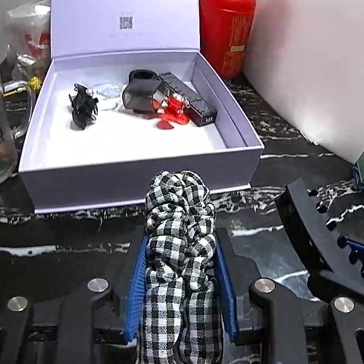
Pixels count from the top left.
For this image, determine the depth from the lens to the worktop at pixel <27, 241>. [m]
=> about 0.215m
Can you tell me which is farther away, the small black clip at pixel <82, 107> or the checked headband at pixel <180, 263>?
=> the small black clip
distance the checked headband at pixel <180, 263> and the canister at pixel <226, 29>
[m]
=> about 0.376m
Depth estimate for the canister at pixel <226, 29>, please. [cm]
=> about 35.9cm
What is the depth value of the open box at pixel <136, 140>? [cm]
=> about 31.2cm
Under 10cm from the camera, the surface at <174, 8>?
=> nope
